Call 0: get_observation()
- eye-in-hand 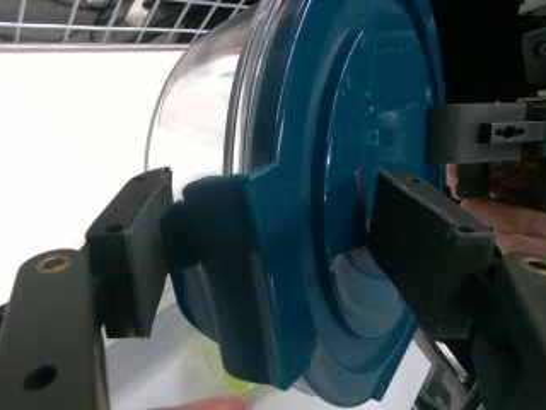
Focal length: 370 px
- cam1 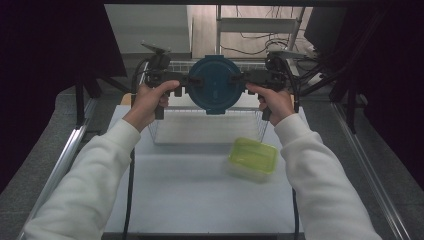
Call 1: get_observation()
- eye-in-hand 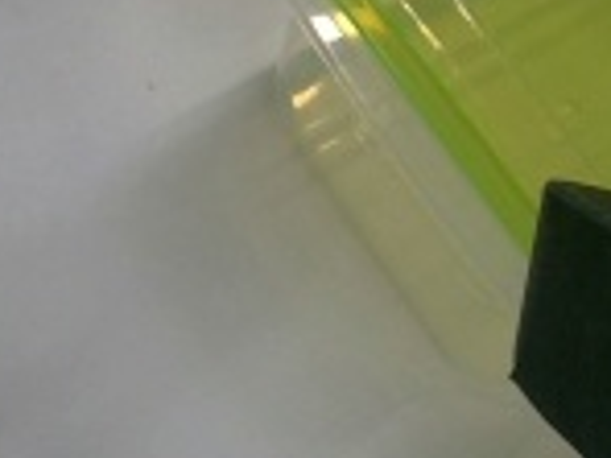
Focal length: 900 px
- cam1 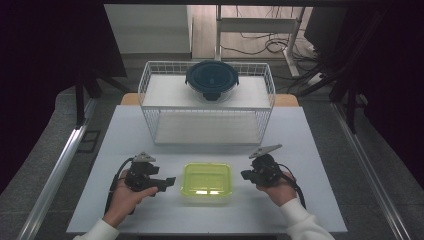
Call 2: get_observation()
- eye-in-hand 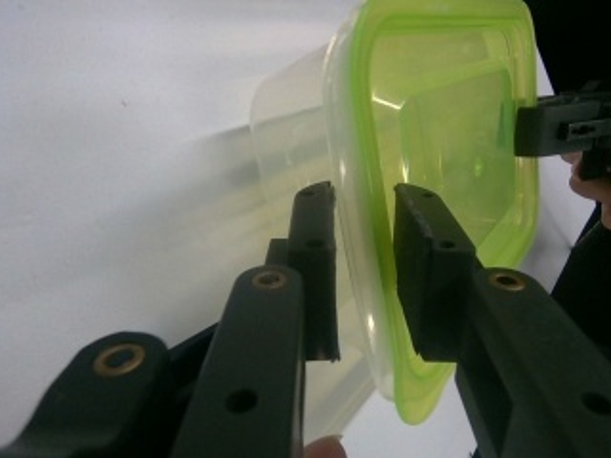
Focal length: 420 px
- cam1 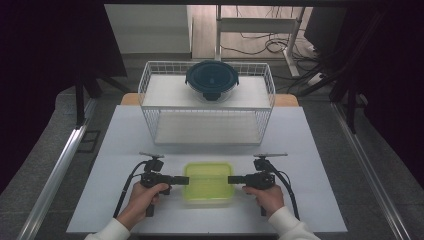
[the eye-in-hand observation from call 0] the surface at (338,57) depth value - 10.0 centimetres
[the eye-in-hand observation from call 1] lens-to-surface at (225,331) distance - 16.6 centimetres
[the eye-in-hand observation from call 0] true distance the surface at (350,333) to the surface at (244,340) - 4.4 centimetres
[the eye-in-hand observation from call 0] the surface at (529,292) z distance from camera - 6.3 centimetres
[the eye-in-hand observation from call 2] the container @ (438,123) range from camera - 17.3 centimetres
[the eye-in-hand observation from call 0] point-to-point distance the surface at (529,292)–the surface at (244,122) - 6.5 centimetres
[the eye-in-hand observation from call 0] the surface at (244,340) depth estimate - 8.7 centimetres
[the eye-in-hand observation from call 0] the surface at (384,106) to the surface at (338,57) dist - 4.1 centimetres
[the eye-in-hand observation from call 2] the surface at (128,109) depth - 12.5 centimetres
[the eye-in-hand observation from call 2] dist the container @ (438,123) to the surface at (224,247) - 10.4 centimetres
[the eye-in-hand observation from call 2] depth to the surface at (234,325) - 6.4 centimetres
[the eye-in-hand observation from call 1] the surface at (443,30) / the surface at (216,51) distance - 5.6 centimetres
